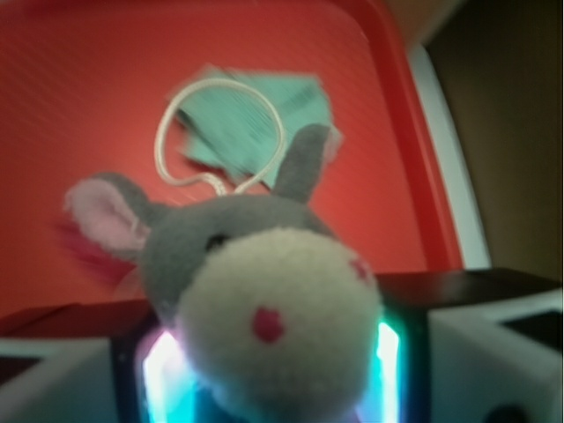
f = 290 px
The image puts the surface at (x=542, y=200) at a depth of 172 mm.
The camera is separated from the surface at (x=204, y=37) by 192 mm.
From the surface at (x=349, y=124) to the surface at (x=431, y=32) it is 83 mm.
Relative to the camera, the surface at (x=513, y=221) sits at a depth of 192 mm.
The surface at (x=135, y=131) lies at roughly 175 mm from the camera.
